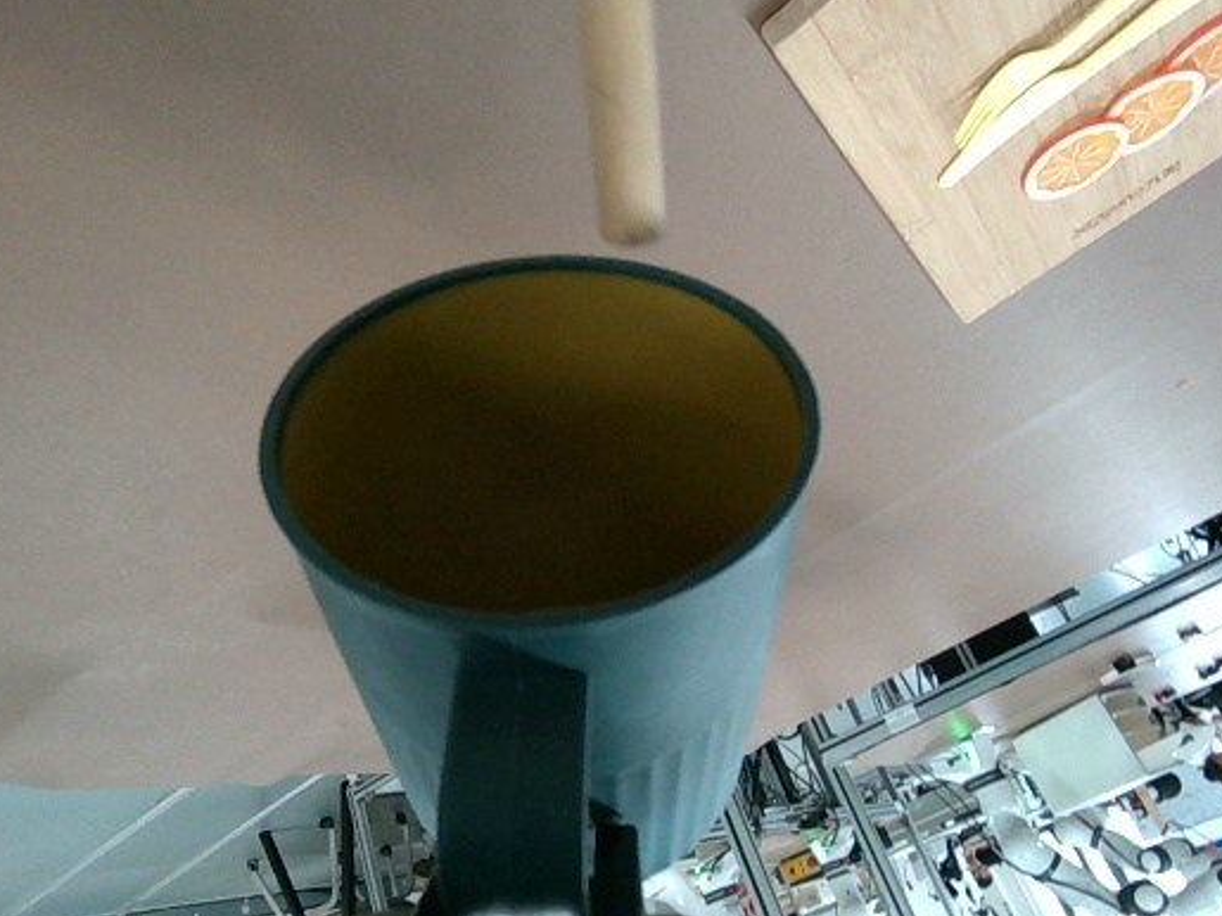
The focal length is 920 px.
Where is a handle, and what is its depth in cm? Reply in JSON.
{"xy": [603, 29], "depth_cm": 37.4}
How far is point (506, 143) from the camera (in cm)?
41.8
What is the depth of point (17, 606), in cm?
59.7
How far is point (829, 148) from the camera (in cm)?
48.7
